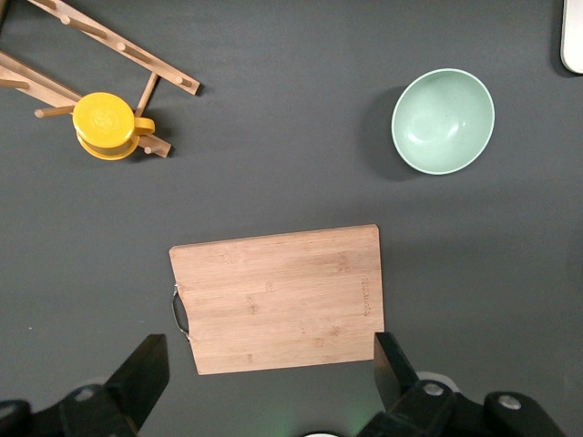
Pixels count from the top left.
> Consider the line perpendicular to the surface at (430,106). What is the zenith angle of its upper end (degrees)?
13 deg
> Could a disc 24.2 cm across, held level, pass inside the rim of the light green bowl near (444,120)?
No
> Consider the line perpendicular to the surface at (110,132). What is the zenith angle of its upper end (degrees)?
28 deg
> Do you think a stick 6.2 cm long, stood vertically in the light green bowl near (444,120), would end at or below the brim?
No
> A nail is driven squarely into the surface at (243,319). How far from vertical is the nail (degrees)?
1 deg
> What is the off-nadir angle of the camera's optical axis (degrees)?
15 deg
